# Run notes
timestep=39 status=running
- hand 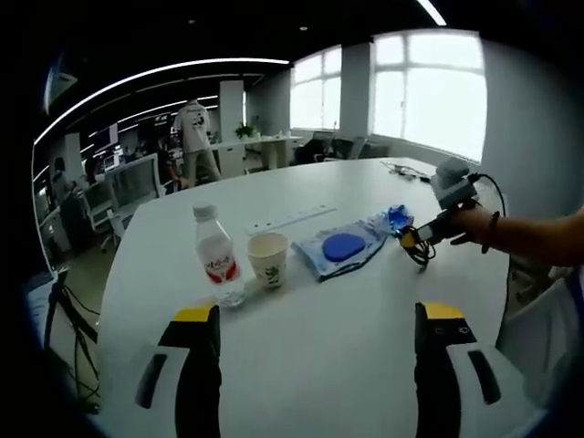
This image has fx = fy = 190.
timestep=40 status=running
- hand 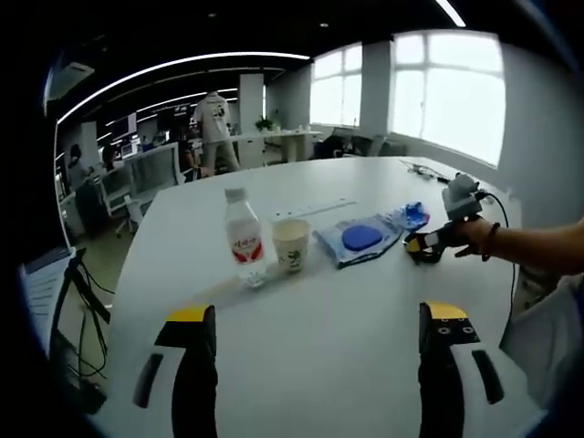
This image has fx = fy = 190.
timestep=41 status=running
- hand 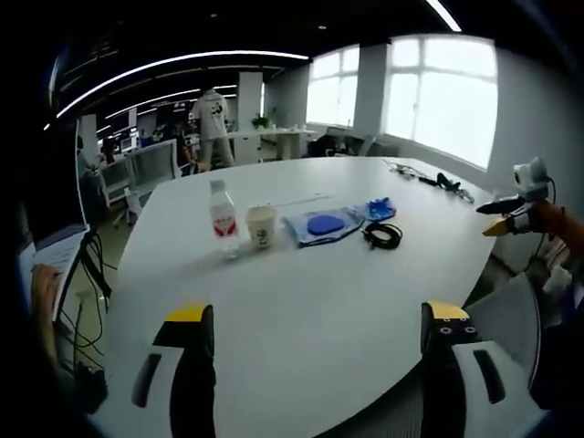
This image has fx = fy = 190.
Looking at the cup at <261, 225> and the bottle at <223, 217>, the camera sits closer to the bottle.
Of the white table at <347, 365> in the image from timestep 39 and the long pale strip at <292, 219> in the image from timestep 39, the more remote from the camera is the long pale strip.
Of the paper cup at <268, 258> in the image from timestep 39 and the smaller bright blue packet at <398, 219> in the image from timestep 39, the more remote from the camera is the smaller bright blue packet.
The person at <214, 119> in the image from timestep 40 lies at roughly 197 cm from the camera.
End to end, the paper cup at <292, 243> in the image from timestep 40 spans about 10 cm.
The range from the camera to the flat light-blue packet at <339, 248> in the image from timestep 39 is 42 cm.
